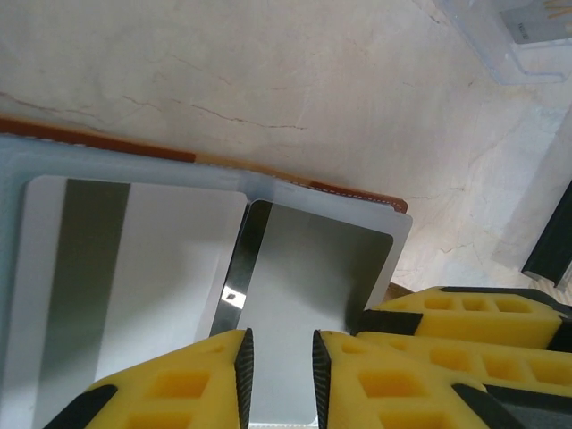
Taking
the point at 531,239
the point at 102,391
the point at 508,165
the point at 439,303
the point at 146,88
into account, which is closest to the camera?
the point at 102,391

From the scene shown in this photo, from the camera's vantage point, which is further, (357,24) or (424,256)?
(424,256)

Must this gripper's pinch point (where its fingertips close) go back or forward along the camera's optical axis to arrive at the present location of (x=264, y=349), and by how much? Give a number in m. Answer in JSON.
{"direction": "forward", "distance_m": 0.034}

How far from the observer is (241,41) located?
0.312 ft

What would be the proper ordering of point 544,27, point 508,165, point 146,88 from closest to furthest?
point 146,88 → point 544,27 → point 508,165

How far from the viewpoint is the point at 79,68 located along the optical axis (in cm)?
7.4

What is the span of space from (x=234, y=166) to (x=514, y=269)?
48.2 cm

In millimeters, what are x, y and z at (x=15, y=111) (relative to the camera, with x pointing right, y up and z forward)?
(-53, 21, 70)

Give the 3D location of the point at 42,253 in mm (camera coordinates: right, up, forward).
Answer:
(-50, -8, 73)

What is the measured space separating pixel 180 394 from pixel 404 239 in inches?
3.54

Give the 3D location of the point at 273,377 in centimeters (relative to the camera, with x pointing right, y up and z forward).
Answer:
(-0.3, -6.1, 13.2)

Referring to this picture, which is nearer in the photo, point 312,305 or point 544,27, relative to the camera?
point 312,305

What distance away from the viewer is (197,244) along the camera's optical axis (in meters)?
0.10

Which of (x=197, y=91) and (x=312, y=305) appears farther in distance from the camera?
(x=312, y=305)

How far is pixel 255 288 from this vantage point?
0.12 meters

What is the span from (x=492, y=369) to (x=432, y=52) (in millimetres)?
129

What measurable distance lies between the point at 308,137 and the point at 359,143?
0.03 m

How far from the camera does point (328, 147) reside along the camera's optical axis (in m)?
0.13

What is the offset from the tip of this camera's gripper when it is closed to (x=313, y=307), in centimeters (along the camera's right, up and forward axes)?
(1.1, 0.2, 3.3)

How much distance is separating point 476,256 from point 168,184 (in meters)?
0.32

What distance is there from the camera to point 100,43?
0.07 metres

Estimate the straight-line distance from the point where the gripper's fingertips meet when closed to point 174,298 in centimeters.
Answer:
3.4

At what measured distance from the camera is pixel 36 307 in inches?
3.00

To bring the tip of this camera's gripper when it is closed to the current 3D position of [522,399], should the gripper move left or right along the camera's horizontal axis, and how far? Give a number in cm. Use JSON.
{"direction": "right", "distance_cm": 5.4}

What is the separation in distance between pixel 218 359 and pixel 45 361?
4.5 cm

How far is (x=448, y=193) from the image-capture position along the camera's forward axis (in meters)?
0.22

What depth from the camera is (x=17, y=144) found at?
6.6 centimetres
